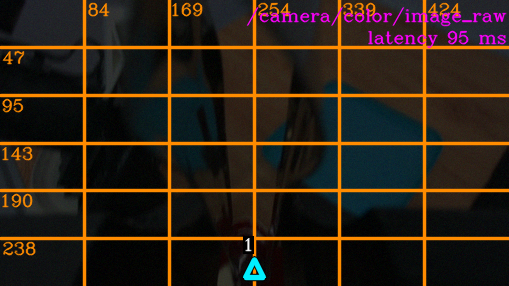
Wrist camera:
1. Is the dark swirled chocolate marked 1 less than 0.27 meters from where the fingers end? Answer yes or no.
yes
